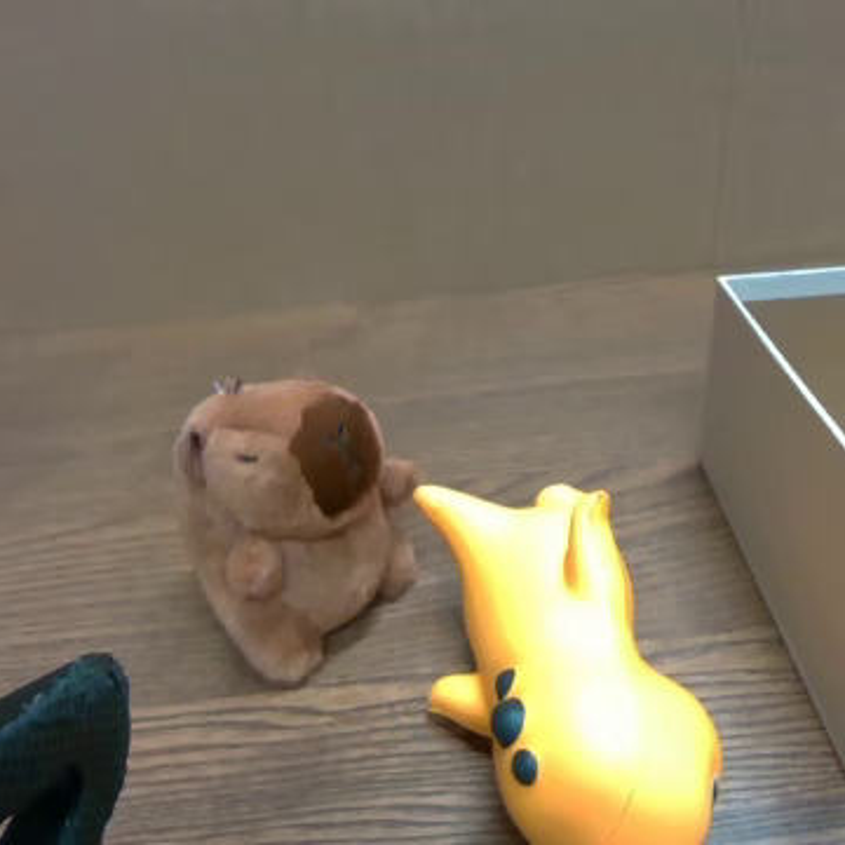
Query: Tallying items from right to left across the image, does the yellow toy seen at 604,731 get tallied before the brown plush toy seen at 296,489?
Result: Yes.
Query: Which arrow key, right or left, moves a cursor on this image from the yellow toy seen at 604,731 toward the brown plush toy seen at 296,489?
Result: Left.
